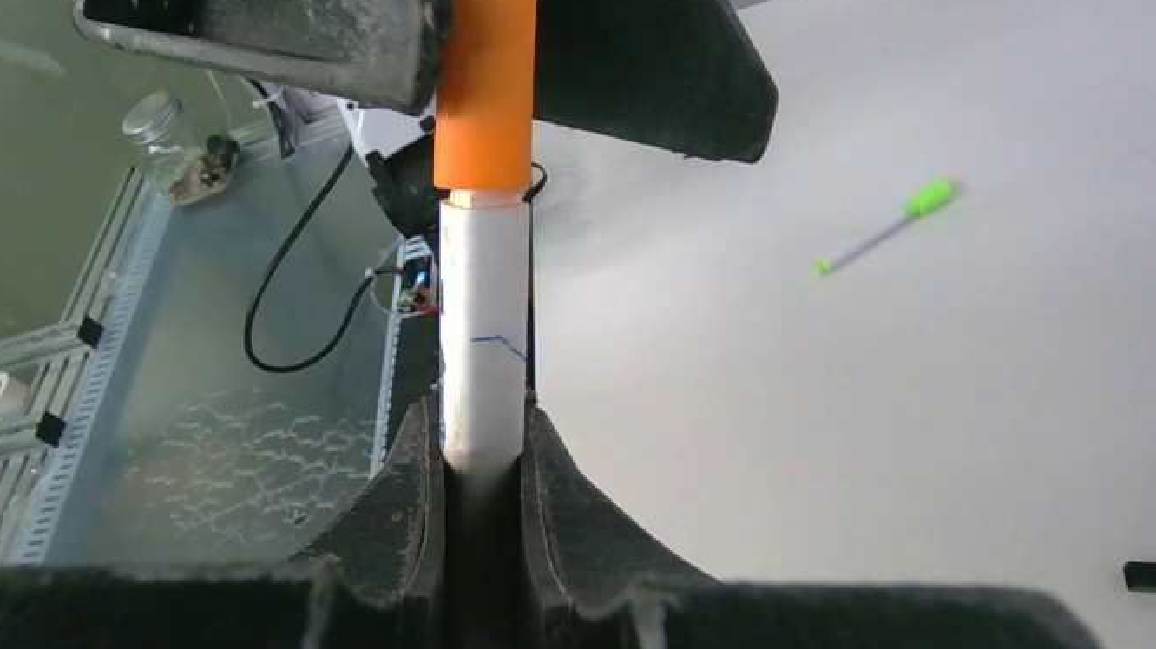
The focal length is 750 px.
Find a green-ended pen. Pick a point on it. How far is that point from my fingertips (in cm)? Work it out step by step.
Where the fingertips would meet: at (487, 420), depth ≈ 14.9 cm
Green-ended pen: at (936, 195), depth ≈ 51.7 cm
Forward = object depth - fingertip depth = 51.7 - 14.9 = 36.8 cm
Right of the fingertips ≈ 30.8 cm
Down from the fingertips ≈ -11.4 cm
Total distance = √(forward² + right² + down²) = √(36.8² + 30.8² + (-11.4)²) = 49.3 cm
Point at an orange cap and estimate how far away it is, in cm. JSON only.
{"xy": [486, 87], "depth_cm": 9.3}
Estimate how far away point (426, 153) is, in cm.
55.2
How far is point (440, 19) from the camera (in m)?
0.085
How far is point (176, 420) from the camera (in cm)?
69.9
